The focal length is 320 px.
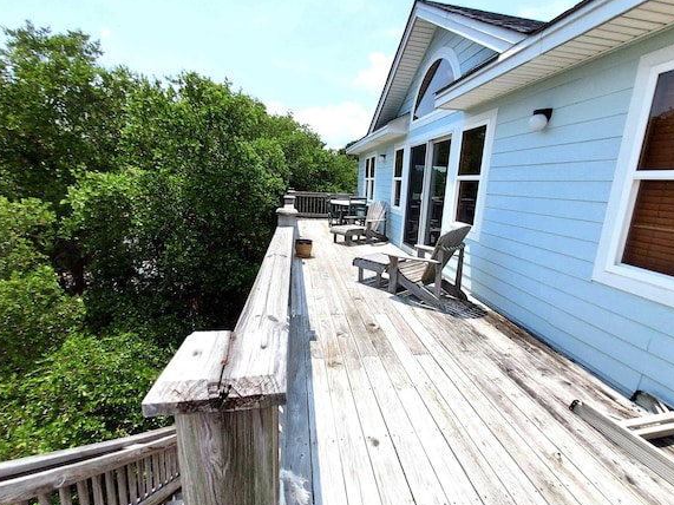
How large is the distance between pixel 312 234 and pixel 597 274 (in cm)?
661

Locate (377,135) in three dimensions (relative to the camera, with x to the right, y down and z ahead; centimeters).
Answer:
(93, -268, 737)

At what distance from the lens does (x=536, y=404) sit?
210 cm

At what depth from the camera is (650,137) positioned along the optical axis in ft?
7.11

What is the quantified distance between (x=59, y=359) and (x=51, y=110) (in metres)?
6.87

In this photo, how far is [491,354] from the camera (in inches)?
107

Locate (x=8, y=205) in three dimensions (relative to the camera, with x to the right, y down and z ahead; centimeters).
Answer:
(-450, -64, 458)

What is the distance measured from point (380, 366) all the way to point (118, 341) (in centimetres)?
379

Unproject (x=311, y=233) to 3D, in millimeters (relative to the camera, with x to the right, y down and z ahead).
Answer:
(-682, -521, 8669)

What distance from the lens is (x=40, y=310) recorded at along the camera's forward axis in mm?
4246

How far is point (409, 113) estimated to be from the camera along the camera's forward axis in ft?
21.9

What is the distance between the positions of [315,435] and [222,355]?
1384mm

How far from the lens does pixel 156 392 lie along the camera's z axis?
0.60 m

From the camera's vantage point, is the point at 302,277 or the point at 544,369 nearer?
the point at 544,369

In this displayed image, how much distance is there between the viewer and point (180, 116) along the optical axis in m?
5.54

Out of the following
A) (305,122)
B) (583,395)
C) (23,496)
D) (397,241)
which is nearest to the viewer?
(23,496)

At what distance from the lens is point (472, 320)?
3.43 metres

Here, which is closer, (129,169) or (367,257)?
(367,257)

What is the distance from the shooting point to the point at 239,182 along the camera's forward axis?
19.4 feet

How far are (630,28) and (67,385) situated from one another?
566 centimetres

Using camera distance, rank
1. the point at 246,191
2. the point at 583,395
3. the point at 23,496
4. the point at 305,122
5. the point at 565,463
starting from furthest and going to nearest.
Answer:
the point at 305,122 > the point at 246,191 > the point at 583,395 > the point at 565,463 > the point at 23,496

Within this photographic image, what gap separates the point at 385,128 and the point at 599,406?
6.07m

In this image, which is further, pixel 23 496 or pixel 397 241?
pixel 397 241
